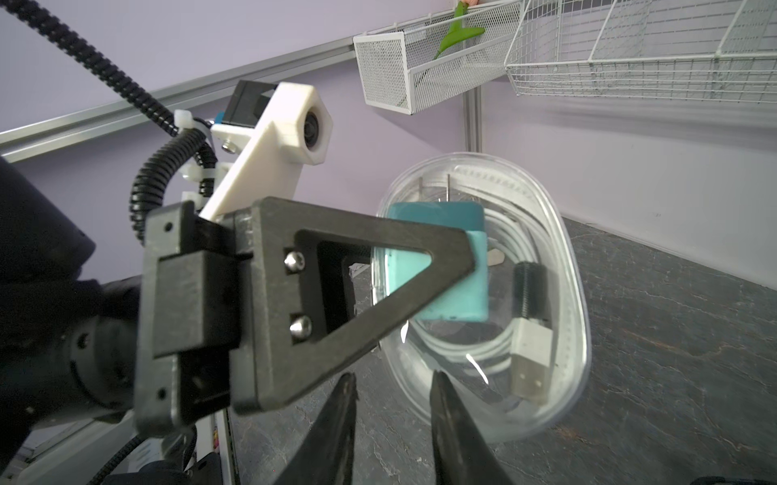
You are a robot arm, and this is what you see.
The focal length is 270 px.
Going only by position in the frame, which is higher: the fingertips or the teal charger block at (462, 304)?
The teal charger block at (462, 304).

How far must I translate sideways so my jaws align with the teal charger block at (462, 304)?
Right: 28 millimeters.

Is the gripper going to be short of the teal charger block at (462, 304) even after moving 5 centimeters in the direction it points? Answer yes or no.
No.

